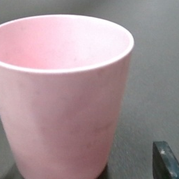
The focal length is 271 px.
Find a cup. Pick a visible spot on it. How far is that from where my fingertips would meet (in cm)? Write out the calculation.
Where the fingertips would meet: pixel (75, 160), depth: about 16.4 cm
Cup: pixel (58, 98), depth: about 11.2 cm
Forward = object depth - fingertip depth = 11.2 - 16.4 = -5.2 cm
Right of the fingertips: about -0.4 cm
Down from the fingertips: about -4.6 cm
Straight-line distance = sqrt(forward^2 + right^2 + down^2) = sqrt((-5.2)^2 + (-0.4)^2 + (-4.6)^2) = 7.0 cm
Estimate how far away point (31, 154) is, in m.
0.136
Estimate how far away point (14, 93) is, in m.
0.115
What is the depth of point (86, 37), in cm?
16.9
